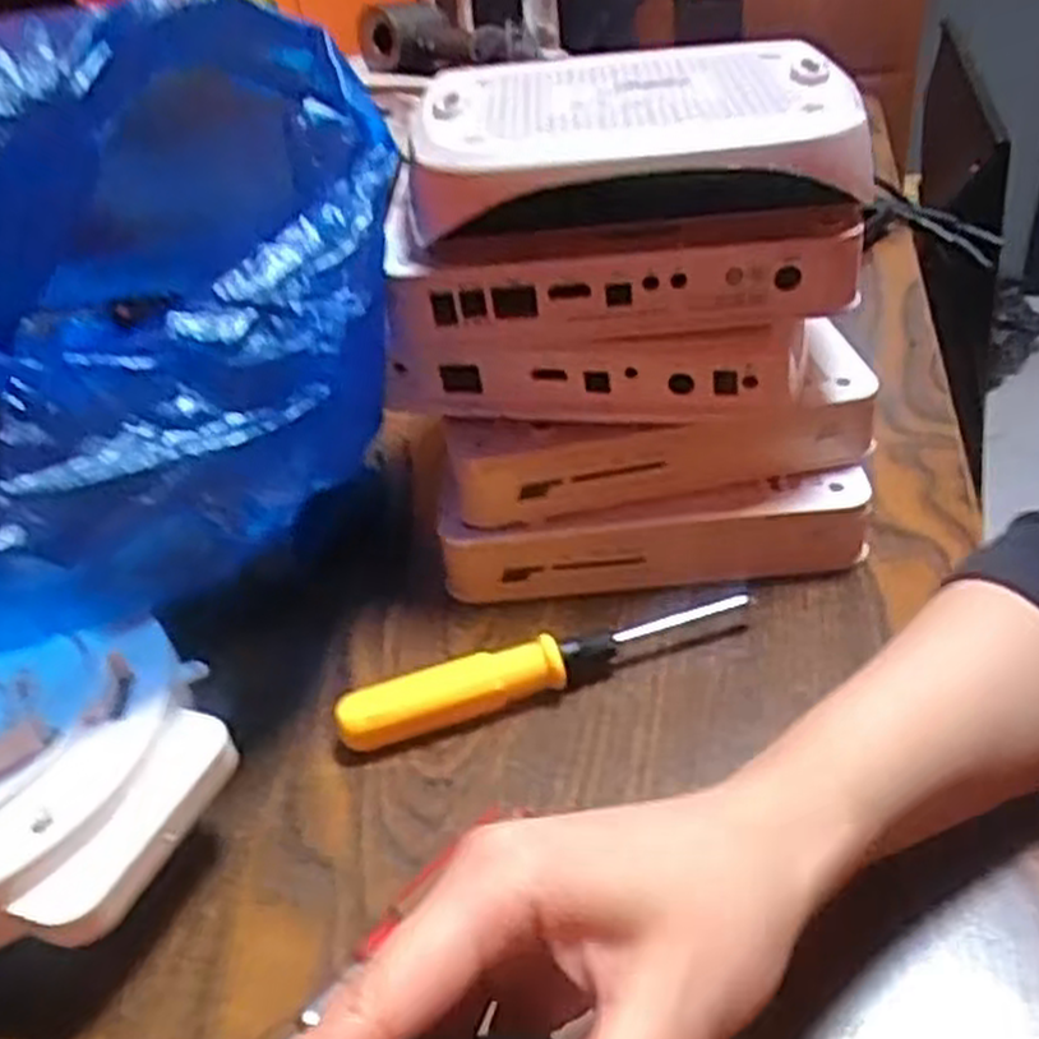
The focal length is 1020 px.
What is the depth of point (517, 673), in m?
0.376
